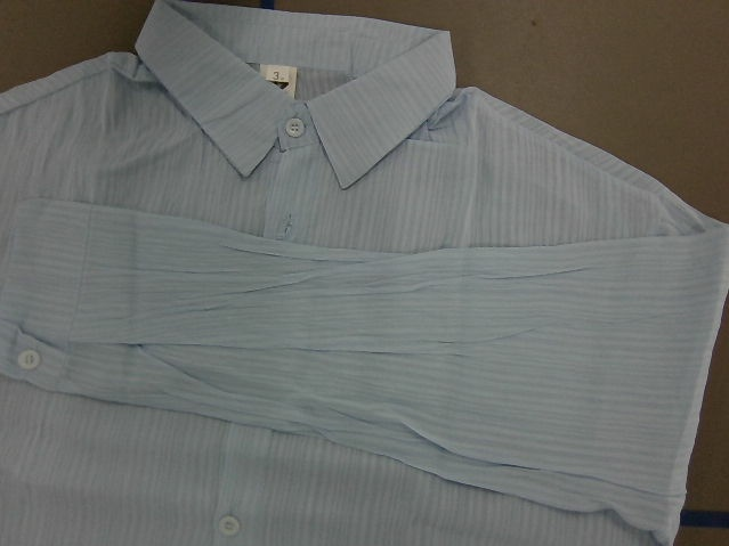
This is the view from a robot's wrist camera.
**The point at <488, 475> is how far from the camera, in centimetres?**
32.0

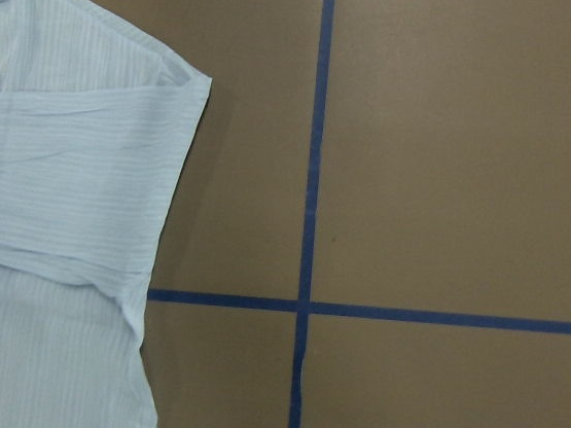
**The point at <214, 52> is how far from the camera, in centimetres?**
40.7

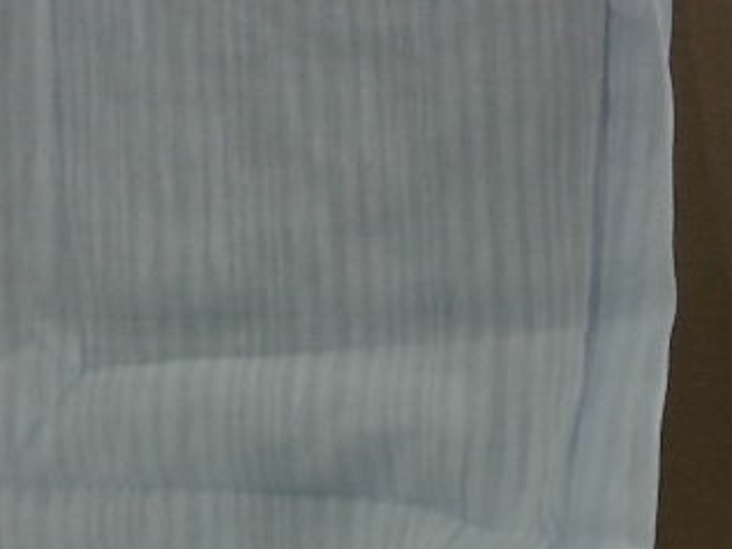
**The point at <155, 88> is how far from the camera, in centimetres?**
23.5

